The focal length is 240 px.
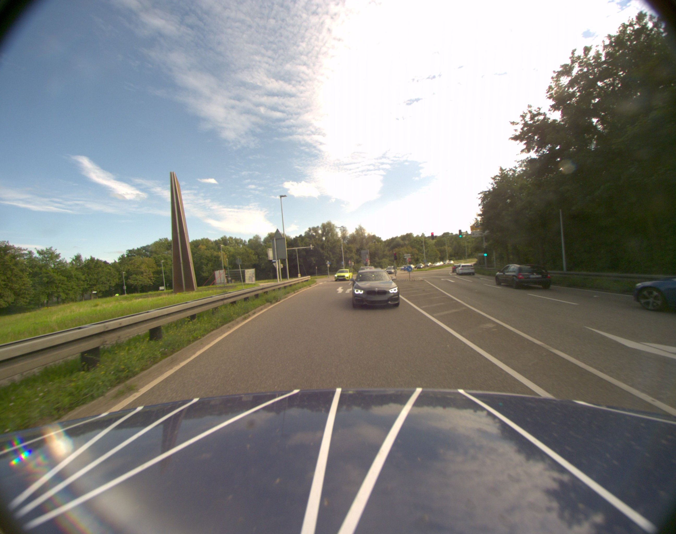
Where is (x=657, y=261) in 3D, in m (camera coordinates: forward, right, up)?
(12.78, 17.13, 0.45)

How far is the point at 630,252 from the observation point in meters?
14.1

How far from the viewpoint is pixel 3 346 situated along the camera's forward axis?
6008 mm

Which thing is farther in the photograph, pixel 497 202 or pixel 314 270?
pixel 314 270

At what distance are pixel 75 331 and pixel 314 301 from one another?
27.7 ft

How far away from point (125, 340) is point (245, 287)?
21.1m

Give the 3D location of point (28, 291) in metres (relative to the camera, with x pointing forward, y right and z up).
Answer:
(44.07, -57.74, -4.08)

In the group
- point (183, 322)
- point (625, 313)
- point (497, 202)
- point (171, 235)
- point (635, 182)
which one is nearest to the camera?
point (183, 322)

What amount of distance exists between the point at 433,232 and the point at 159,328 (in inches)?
1383

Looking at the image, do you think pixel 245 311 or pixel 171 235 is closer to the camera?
pixel 245 311

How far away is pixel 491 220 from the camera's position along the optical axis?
24.2 metres

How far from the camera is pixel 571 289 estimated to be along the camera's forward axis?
13047 mm

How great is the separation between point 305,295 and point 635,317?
13.7m

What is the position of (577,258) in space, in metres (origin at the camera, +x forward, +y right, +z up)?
(19.69, 19.76, 0.94)

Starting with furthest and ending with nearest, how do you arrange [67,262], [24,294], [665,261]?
1. [67,262]
2. [24,294]
3. [665,261]

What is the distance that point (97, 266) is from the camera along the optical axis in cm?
6596

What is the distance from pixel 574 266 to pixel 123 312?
3048 cm

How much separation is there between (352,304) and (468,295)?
653cm

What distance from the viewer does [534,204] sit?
702 inches

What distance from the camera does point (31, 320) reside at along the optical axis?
44.4 feet

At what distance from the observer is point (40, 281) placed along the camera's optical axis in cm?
4976

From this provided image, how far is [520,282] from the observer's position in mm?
12614

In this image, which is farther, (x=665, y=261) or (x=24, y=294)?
(x=24, y=294)
